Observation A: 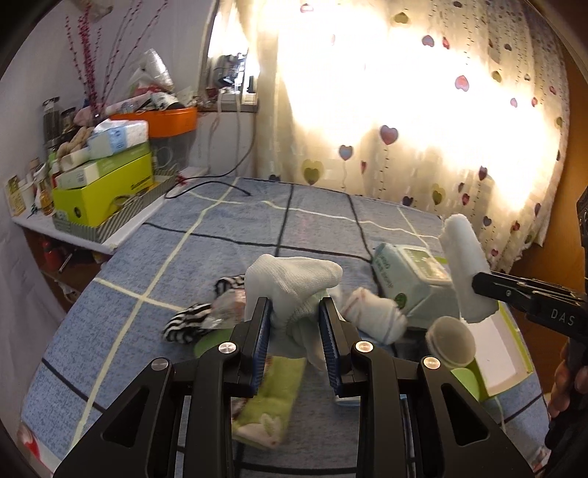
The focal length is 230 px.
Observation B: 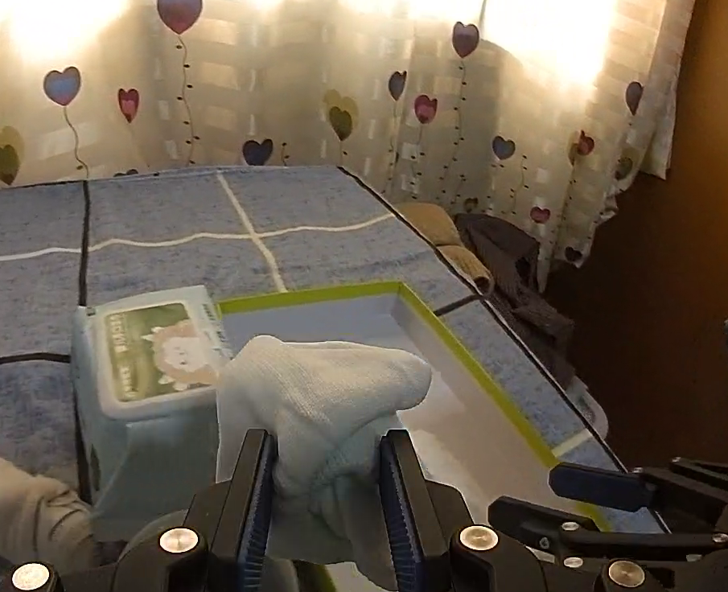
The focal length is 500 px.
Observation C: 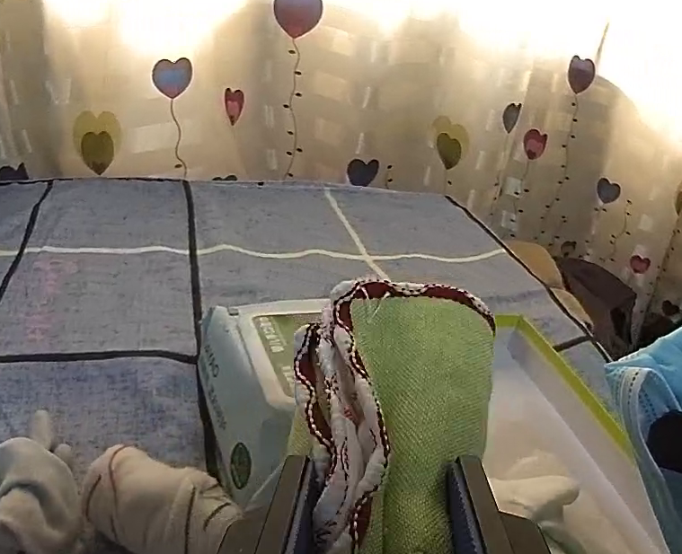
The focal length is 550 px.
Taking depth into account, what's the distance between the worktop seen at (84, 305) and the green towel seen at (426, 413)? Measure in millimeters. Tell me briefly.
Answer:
Roughly 341 millimeters.
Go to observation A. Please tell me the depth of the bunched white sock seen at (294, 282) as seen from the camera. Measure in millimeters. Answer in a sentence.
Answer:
The depth is 116 millimeters.
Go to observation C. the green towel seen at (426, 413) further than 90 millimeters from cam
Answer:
Yes.
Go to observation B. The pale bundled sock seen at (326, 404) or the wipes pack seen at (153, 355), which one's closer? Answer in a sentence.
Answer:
The pale bundled sock is closer.
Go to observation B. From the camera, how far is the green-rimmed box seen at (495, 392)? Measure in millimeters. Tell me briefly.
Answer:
Depth: 313 millimeters.
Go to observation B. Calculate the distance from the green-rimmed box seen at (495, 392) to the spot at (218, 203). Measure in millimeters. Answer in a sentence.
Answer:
They're about 359 millimeters apart.
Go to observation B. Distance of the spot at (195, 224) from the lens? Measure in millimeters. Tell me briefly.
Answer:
Close to 471 millimeters.
